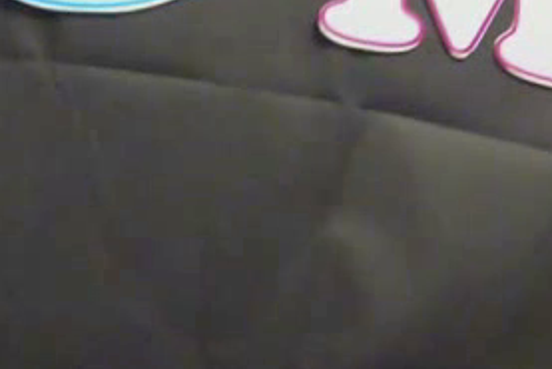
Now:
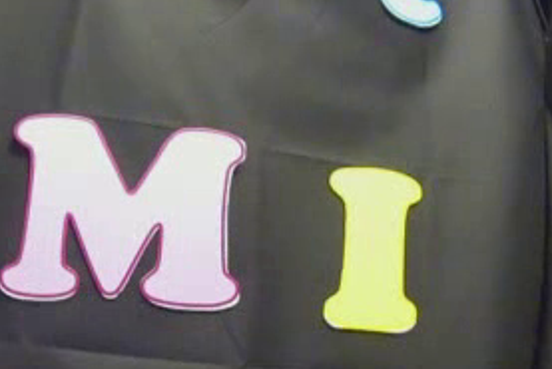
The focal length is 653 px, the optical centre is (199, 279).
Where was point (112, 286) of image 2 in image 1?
[463, 42]
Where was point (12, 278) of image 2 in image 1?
[338, 17]
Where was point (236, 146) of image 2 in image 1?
out of view
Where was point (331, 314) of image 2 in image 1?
out of view
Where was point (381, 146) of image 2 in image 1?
out of view
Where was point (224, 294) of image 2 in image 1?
out of view
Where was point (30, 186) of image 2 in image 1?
out of view
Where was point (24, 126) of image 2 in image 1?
out of view
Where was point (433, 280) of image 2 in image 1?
out of view
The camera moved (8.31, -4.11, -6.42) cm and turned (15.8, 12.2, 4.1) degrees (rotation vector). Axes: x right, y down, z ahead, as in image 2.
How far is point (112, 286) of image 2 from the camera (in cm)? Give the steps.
In image 1: (463, 42)
Lens distortion: too large to triangulate
Estimated depth: about 30.9 cm
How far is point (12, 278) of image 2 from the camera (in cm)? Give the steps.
In image 1: (338, 17)
Lens distortion: too large to triangulate
Estimated depth: about 30.0 cm
